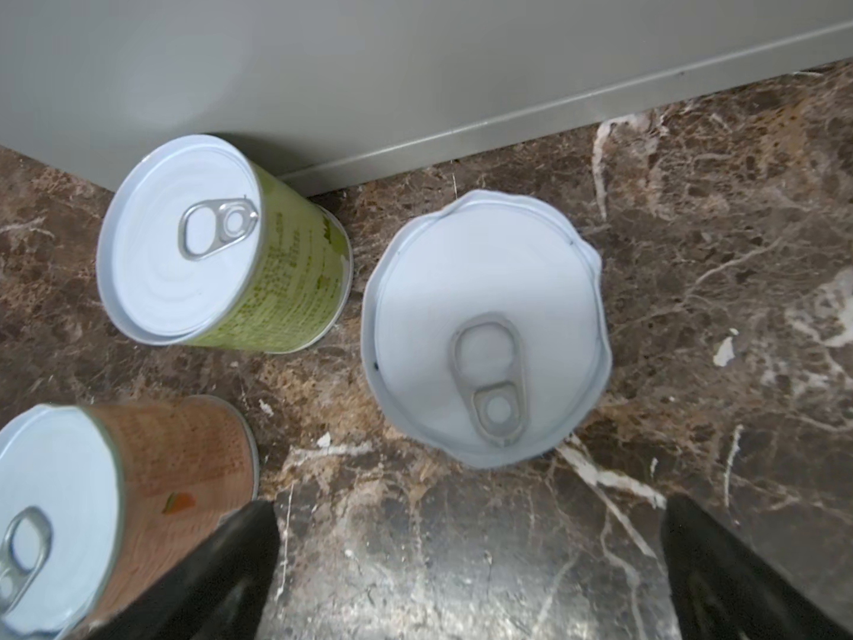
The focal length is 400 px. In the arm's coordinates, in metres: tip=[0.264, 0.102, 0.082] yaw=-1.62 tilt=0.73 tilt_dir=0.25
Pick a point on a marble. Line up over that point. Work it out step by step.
Marble: at (807, 216)
Going straight down, the gripper lands at: (510, 463)
Offset right in the picture ~ 0.119 m
Offset up in the picture ~ 0.089 m
Picture right, in the arm's axes = (cos(yaw), sin(yaw)) = (cos(-1.62), sin(-1.62)) = (-0.049, -0.999)
Picture up, in the arm's axes = (-sin(yaw), cos(yaw)) = (0.999, -0.049)
Move = offset right * picture right + offset up * picture up = 0.119 * (-0.049, -0.999) + 0.089 * (0.999, -0.049) = (0.083, -0.123) m
Target = tip + move = (0.264, 0.102) + (0.083, -0.123) = (0.347, -0.021) m
Distance to move = sqrt(0.083**2 + (-0.123)**2) = 0.148 m
Already lined up (within 0.02 m)? 0.148 >= 0.02, so no
